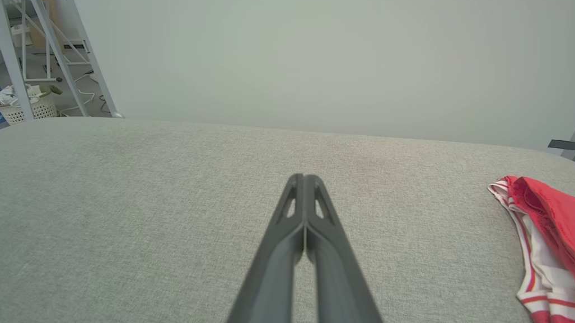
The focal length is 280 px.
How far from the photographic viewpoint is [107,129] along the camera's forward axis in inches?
19.37

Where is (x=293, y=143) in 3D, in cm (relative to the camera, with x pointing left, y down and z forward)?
(-0.8, -2.7, 43.0)

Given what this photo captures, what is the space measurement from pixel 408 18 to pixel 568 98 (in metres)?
0.361

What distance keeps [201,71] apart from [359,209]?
569mm

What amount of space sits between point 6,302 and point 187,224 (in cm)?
15.8

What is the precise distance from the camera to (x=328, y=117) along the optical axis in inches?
26.43

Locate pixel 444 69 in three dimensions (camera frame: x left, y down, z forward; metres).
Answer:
(-0.320, -0.189, 0.544)

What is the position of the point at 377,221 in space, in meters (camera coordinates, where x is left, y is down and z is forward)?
(-0.093, 0.062, 0.284)

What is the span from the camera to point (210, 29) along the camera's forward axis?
62.5 cm

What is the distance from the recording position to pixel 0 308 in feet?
0.733

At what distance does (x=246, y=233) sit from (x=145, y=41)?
64.2cm

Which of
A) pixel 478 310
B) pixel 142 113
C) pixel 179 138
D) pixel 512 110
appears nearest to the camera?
pixel 478 310

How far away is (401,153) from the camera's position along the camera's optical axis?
1.333 ft

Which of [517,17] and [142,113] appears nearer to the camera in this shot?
[517,17]

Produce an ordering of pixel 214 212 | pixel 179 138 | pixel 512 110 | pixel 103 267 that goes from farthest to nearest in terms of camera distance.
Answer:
1. pixel 512 110
2. pixel 179 138
3. pixel 214 212
4. pixel 103 267

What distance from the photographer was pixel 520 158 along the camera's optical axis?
39.8cm

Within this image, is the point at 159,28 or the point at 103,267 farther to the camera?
the point at 159,28

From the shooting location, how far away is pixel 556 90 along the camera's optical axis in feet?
1.675

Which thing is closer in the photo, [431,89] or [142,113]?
[431,89]

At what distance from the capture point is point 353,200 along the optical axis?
30.9 centimetres

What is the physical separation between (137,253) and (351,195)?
228 mm

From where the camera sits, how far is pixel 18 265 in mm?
255

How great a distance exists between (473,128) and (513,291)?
479 millimetres
